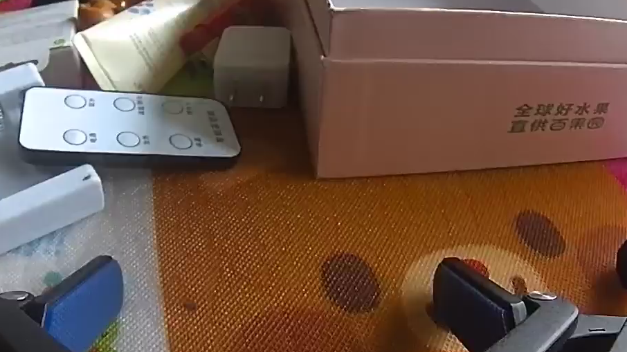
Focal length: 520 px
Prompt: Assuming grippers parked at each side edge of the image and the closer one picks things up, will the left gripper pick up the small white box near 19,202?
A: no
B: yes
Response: B

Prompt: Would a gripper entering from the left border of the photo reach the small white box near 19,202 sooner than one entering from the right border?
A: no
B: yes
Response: B

